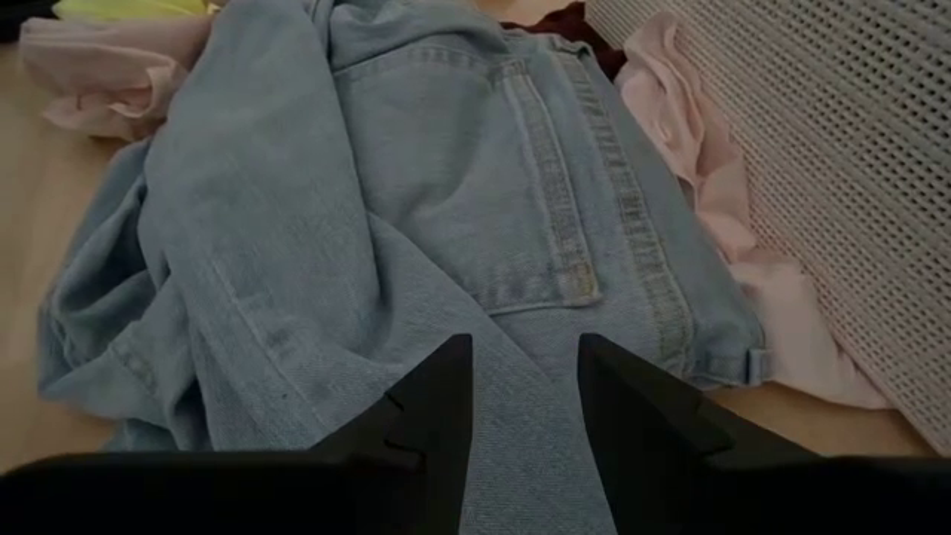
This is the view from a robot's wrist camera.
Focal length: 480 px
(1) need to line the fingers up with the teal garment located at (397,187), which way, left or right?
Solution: left
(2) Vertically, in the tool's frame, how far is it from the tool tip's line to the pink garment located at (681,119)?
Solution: 4 centimetres up
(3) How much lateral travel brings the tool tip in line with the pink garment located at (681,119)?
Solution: 9 centimetres to the right
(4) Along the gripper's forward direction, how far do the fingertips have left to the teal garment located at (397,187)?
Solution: 11 centimetres
